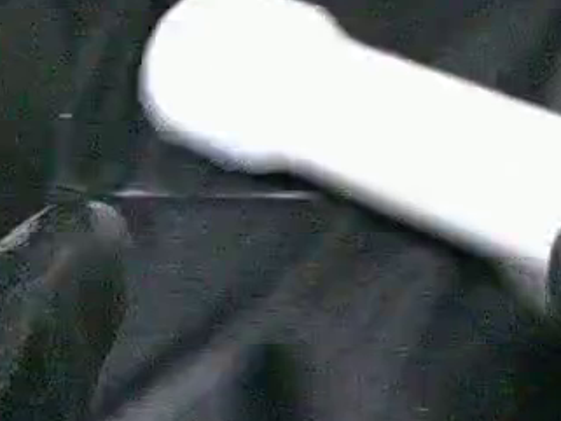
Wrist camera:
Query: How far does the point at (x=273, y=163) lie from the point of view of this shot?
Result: Relative to the camera, the point at (x=273, y=163) sits at a depth of 19 centimetres.
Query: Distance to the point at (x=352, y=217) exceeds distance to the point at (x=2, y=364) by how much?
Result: The extra depth of the point at (x=352, y=217) over the point at (x=2, y=364) is 12 centimetres.
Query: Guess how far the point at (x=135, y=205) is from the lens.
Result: The depth of the point at (x=135, y=205) is 19 centimetres.
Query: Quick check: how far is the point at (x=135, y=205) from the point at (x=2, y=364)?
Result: The point at (x=135, y=205) and the point at (x=2, y=364) are 13 centimetres apart.
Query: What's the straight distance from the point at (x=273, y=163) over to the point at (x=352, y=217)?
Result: The straight-line distance between the point at (x=273, y=163) and the point at (x=352, y=217) is 3 centimetres.
